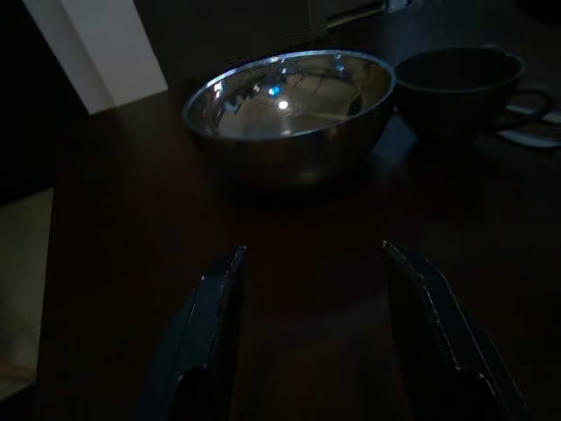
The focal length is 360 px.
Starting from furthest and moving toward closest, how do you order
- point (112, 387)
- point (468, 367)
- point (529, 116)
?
point (529, 116) > point (112, 387) > point (468, 367)

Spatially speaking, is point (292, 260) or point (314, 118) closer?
point (292, 260)

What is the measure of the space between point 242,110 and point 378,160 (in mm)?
138

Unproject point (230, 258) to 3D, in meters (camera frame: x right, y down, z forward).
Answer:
(-0.015, 0.014, 0.098)

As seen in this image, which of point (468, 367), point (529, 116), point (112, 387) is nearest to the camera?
point (468, 367)

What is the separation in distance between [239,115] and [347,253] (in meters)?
0.182

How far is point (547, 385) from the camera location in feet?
0.514

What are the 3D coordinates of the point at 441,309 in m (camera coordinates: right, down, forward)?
(0.034, 0.021, 0.076)

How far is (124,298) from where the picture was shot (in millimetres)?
241

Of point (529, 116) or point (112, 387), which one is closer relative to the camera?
point (112, 387)

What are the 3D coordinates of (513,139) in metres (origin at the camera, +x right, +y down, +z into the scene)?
(0.187, -0.056, 0.289)

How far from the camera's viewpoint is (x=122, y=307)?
236mm

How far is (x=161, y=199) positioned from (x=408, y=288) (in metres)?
0.278

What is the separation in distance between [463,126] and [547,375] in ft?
0.603

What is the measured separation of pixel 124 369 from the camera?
0.202m

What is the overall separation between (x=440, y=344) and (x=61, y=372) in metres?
0.222

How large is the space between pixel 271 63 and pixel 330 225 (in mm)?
187

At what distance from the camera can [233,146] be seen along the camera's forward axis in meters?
0.243

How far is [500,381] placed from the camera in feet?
0.208

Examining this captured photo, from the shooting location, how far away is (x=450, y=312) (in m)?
0.075

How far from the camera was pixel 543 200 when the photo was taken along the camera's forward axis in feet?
0.781

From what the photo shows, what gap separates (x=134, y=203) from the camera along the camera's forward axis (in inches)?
12.88

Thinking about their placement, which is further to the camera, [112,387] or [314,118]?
[314,118]
